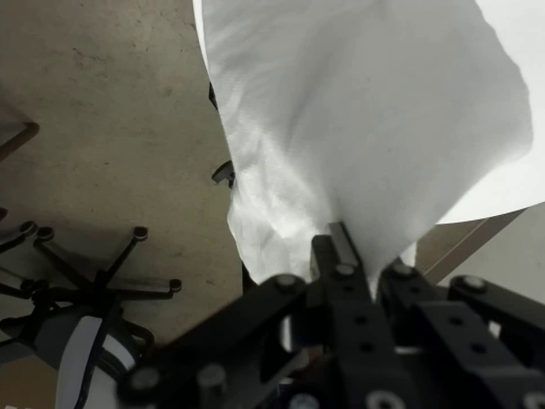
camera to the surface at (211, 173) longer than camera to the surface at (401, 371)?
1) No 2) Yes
2
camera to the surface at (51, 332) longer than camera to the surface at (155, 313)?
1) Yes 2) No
2
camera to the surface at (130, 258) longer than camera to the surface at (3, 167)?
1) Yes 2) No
1
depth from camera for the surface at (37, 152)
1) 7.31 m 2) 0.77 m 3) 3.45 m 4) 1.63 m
4
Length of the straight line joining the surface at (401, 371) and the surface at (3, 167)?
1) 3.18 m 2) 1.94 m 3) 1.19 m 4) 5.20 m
2
